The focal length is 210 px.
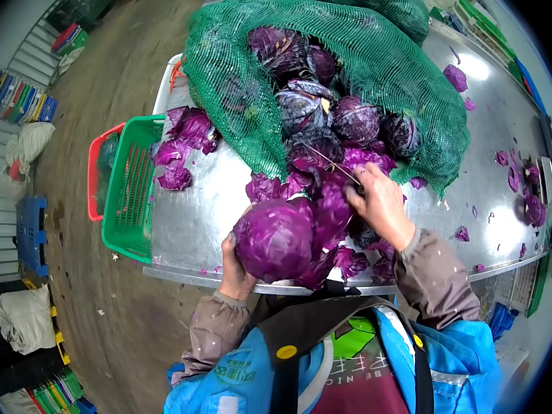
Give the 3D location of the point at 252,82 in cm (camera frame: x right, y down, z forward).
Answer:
(-3.8, -23.3, 34.6)

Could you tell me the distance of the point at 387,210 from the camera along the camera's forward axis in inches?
10.20

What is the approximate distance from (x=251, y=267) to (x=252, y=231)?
5.0 cm

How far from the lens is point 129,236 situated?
83.4 centimetres

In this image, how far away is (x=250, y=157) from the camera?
426mm

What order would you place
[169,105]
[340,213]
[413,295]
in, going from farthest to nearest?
[169,105], [340,213], [413,295]

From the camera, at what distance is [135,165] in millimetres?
855

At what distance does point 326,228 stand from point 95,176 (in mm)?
1457

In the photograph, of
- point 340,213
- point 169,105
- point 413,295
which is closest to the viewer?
point 413,295

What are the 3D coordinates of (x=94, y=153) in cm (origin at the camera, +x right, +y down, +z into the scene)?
(-118.9, -37.2, 98.7)

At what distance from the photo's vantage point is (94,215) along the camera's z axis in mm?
1000

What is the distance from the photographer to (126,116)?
1.30 metres

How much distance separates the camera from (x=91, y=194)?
3.356 feet

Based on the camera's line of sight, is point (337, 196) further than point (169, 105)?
No

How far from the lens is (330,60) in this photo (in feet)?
1.23

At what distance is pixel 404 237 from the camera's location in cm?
24.7

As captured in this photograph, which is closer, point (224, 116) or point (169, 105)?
point (224, 116)

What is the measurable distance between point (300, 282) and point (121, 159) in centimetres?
88.1

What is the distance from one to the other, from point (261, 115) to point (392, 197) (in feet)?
0.88

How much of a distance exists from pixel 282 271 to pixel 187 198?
12.53 inches

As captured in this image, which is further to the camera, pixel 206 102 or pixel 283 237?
pixel 206 102

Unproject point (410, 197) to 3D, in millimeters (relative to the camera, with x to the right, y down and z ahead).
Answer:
(336, -24, 450)

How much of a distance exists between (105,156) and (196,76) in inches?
45.40
